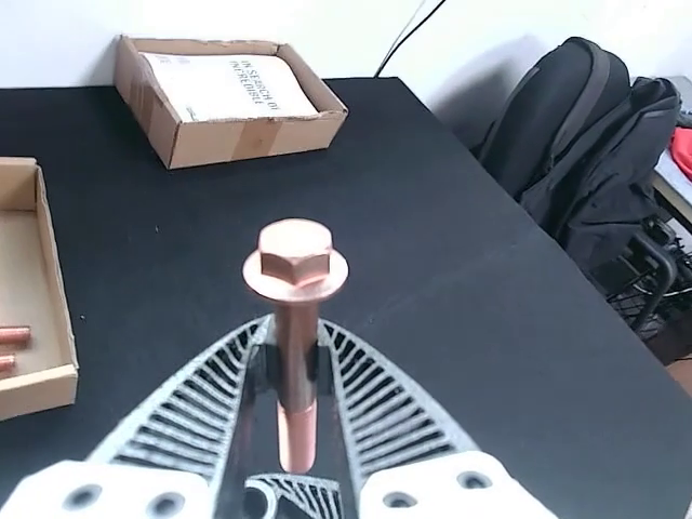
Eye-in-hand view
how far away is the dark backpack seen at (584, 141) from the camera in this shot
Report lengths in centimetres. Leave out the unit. 86.2
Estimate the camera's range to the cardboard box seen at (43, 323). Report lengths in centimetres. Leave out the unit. 28.6
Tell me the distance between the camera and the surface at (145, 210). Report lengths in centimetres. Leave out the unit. 37.7
